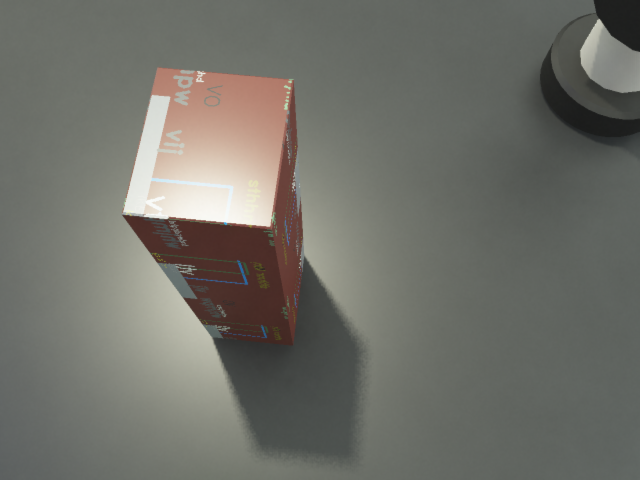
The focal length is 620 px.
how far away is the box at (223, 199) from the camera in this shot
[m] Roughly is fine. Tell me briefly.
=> 0.25 meters, roughly.
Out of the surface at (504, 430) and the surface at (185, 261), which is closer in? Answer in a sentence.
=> The surface at (185, 261) is nearer the lens.
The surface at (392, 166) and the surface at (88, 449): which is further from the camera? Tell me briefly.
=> Probably the surface at (392, 166).
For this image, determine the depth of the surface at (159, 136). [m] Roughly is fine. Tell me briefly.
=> Looks like 0.26 meters.
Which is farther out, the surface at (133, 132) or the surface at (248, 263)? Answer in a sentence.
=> The farther one is the surface at (133, 132).
